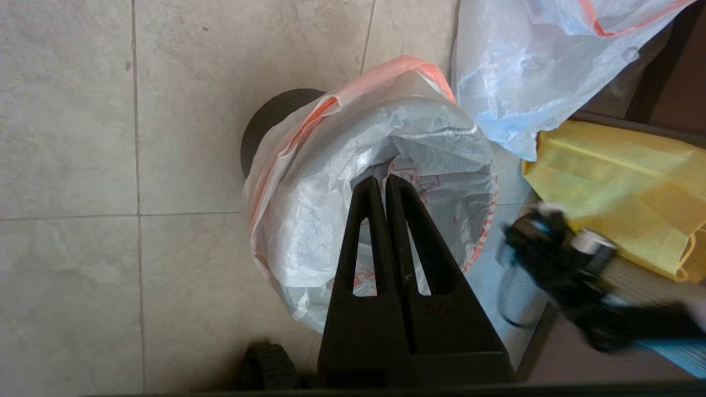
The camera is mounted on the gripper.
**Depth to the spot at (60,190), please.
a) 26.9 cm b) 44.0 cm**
b) 44.0 cm

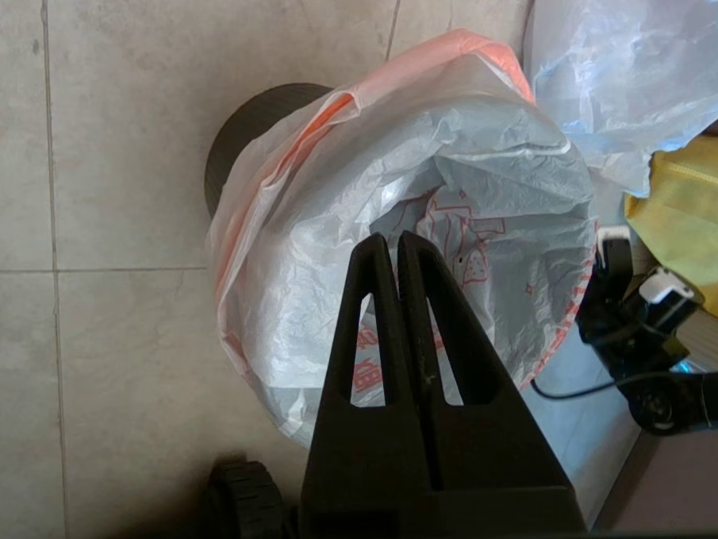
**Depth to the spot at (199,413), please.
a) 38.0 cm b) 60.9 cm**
b) 60.9 cm

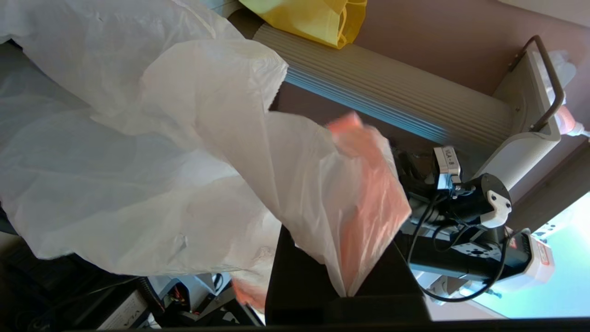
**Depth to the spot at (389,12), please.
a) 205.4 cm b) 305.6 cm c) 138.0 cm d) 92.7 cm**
d) 92.7 cm

